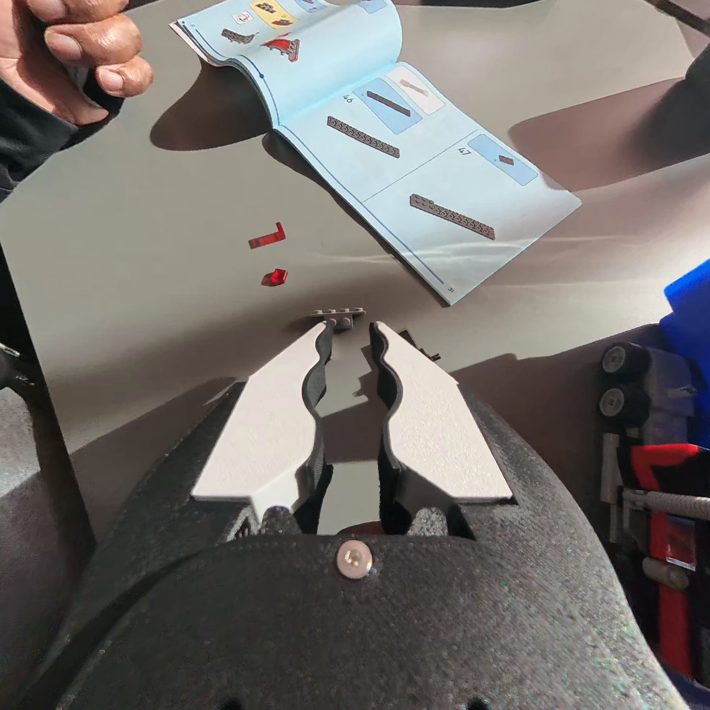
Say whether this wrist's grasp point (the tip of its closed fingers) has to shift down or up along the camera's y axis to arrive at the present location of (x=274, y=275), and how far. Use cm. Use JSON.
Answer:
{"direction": "up", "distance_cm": 3.6}

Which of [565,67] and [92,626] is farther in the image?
[565,67]

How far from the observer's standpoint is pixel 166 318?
183 millimetres

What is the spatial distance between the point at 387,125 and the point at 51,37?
0.21 metres

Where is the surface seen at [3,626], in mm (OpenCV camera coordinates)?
(-128, 99, 109)

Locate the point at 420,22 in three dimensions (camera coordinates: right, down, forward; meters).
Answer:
(0.061, -0.309, 0.277)

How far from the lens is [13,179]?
0.22 meters

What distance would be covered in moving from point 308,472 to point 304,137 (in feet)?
0.81

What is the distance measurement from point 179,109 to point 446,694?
354 mm

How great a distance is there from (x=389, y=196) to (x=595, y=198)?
0.14 metres

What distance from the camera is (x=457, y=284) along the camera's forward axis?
0.614 feet

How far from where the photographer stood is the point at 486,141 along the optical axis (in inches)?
8.91

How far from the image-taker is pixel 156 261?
19.6cm

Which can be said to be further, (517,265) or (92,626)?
(517,265)

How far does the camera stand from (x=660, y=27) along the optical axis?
0.27m

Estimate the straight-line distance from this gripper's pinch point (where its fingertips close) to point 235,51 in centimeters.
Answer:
29.2

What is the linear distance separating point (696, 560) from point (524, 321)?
0.393 ft

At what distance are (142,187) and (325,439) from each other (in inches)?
8.87

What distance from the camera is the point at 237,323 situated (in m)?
0.18

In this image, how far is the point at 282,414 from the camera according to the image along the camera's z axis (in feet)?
0.27

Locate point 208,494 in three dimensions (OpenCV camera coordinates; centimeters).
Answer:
(-3.1, 3.0, 6.4)

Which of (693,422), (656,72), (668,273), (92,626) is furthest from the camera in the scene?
(656,72)

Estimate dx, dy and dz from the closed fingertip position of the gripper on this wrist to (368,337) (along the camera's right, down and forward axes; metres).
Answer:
(0.009, 0.004, 0.025)

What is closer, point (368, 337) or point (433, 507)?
point (433, 507)

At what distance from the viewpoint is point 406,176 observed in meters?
0.21

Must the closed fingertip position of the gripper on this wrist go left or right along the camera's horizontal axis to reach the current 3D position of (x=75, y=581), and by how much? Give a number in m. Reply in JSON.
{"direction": "left", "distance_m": 0.126}

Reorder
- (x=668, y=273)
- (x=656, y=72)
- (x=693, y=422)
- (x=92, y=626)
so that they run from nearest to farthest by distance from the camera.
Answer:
1. (x=92, y=626)
2. (x=693, y=422)
3. (x=668, y=273)
4. (x=656, y=72)
